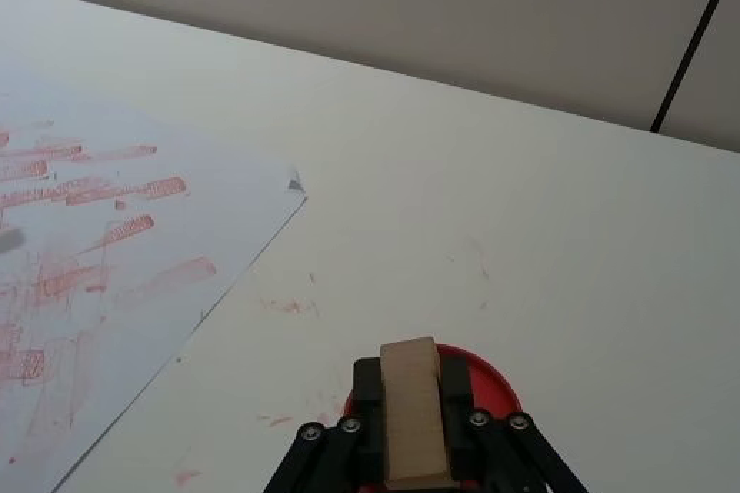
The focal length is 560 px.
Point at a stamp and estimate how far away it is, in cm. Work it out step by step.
Location: (410, 419)
Endpoints: (384, 415), (440, 412)
Apparent span = sqrt((440 - 384)^2 + (415 - 412)^2) = 56 px
Actual span: about 1.5 cm
Depth = focal length * actual span / apparent span = 560 * 1.5 / 56 = 15.0 cm
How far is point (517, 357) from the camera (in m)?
0.228
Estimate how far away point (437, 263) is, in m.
0.256
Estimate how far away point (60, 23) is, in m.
0.370
